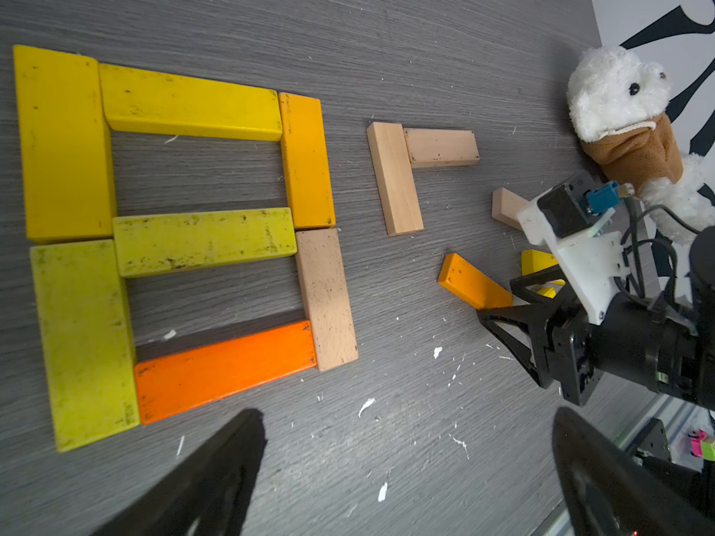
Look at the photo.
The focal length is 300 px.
### Relative to the gripper, how far over to the left or right is the wide yellow plank at pixel (84, 315), in centimetres? Round it. Don't use digits.
Left fifteen centimetres

### Let me know if the long tan block at pixel (399, 202) or the orange plank at pixel (191, 378) is nearer to the fingertips.
The orange plank

### remaining end effector advance to the wide yellow plank at pixel (84, 315), in centimetres? Round it. Don't use digits.
Five centimetres

